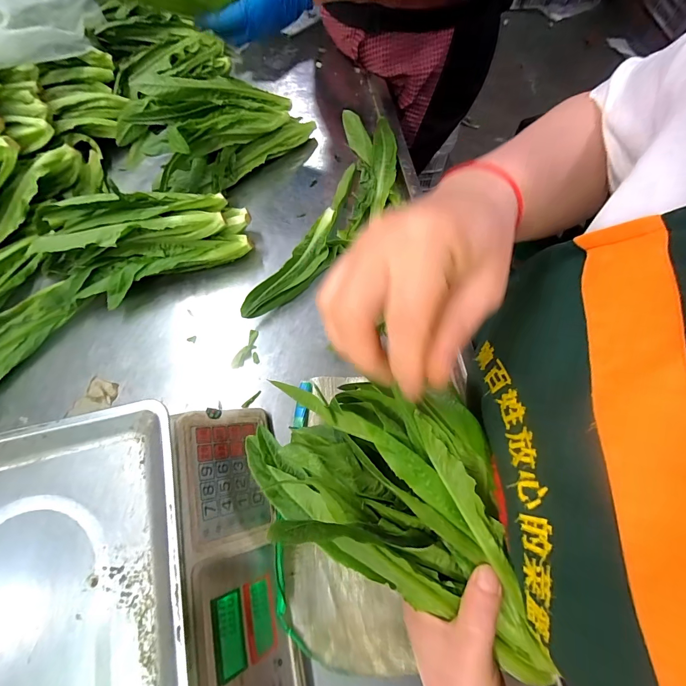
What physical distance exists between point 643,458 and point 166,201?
49.9 cm

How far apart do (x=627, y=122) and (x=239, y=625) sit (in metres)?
0.474

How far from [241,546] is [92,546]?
118 mm

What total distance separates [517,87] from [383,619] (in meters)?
2.210

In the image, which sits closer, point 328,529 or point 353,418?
point 328,529

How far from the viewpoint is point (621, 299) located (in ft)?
0.571

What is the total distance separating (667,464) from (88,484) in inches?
15.23

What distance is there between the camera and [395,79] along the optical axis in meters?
0.614

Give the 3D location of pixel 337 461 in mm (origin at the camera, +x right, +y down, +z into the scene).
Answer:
(-4, 86, 255)

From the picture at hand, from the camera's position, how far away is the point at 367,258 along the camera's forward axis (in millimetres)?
159

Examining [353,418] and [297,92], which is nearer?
[353,418]

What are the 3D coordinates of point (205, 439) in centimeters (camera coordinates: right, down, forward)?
(-13.3, 9.4, 34.0)

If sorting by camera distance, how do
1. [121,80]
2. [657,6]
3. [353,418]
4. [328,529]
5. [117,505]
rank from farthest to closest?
1. [657,6]
2. [121,80]
3. [117,505]
4. [353,418]
5. [328,529]

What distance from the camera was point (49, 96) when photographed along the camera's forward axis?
51.2 centimetres

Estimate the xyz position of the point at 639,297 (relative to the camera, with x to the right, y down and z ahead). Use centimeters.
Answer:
(14.1, -2.2, 16.7)

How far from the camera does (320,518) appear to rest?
0.267 metres

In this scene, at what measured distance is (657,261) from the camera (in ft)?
0.541

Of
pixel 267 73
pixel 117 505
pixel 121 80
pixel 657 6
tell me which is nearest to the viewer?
pixel 117 505

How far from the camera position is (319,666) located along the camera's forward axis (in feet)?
1.069

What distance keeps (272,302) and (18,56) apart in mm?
457

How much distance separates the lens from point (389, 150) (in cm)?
53.1

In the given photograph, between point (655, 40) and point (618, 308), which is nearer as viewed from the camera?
point (618, 308)

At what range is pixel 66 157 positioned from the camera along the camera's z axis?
0.469 m
